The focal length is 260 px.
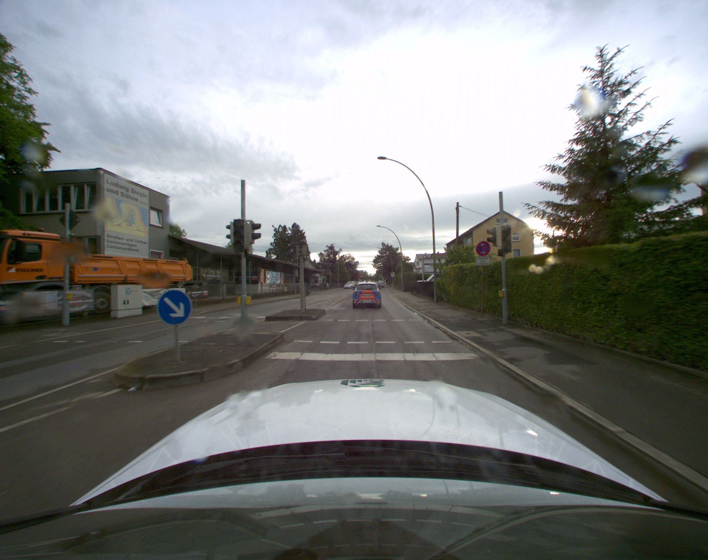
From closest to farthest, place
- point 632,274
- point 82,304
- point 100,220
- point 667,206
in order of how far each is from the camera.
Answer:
point 632,274 → point 667,206 → point 82,304 → point 100,220

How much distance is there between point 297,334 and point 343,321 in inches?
112

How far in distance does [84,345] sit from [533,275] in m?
12.0

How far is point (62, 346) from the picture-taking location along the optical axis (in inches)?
263

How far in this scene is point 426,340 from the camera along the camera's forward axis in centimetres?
687

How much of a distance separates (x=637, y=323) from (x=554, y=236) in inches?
251

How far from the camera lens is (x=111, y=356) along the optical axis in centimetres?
575

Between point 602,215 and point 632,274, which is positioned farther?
point 602,215

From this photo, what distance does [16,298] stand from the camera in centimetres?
827

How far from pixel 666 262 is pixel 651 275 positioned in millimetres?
331

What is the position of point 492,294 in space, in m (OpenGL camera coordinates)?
(4.93, -0.59, -9.74)

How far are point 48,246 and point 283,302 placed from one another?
13986 millimetres

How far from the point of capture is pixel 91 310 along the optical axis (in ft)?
33.9

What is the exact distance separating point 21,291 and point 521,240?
50.7 meters

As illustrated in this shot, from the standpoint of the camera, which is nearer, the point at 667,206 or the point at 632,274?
the point at 632,274

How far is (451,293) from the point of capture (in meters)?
14.4

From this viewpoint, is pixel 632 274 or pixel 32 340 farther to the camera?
pixel 32 340

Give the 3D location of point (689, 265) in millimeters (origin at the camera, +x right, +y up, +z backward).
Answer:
(4675, 185, -3743)

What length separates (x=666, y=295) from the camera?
409cm

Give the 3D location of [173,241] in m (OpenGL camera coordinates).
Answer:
(-14.95, 2.99, -21.39)

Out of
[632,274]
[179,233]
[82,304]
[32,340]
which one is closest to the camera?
[632,274]

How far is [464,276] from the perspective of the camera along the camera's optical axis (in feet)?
40.7

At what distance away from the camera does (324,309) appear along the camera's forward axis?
598 inches
